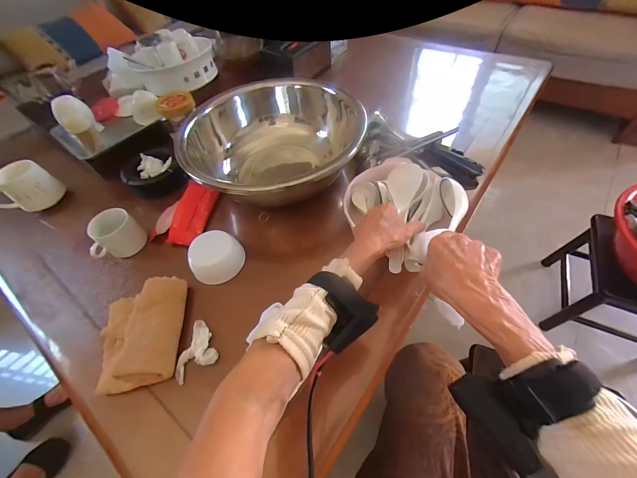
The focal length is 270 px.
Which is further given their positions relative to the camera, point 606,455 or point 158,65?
point 158,65

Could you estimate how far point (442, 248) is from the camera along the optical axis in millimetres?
302

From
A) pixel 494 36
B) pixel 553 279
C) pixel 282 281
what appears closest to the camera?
pixel 282 281

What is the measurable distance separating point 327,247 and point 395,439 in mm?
326

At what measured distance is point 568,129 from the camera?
1.52 meters

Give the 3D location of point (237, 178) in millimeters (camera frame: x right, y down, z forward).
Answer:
(-190, -141, 639)

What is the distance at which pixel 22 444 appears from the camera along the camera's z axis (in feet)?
2.57

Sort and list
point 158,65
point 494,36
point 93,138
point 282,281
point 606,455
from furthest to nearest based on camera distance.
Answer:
1. point 494,36
2. point 158,65
3. point 93,138
4. point 282,281
5. point 606,455

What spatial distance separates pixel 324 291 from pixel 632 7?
196.7 cm

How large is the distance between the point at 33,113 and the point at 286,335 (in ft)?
3.34

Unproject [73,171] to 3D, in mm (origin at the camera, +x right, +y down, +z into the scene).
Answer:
(-707, -194, 792)

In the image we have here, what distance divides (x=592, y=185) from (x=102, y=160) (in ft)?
5.71

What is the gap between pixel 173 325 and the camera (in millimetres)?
417

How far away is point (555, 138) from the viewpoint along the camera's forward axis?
1.54 meters

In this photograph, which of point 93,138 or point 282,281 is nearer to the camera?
point 282,281

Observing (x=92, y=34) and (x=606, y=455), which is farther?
(x=92, y=34)

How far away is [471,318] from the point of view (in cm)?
25.4

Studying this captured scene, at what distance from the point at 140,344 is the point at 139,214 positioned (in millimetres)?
549

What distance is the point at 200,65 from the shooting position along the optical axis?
746mm

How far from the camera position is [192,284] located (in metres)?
0.47

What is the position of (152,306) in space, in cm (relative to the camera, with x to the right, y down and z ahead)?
(-24.5, 9.9, 40.4)

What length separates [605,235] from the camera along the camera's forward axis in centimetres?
71.7

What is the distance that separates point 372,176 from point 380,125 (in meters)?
0.19
